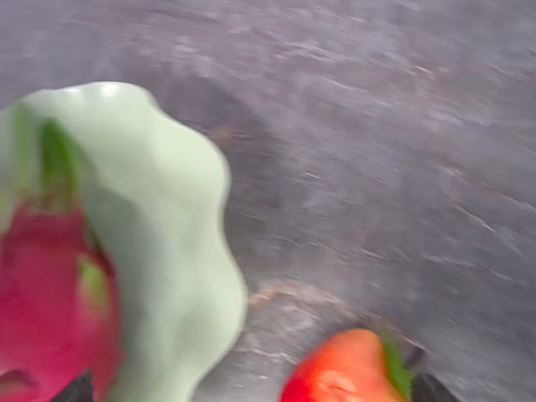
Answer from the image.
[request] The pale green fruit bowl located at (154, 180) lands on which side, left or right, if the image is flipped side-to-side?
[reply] Right.
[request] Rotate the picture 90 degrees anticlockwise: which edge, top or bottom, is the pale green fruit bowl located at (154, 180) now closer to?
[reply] Bottom.
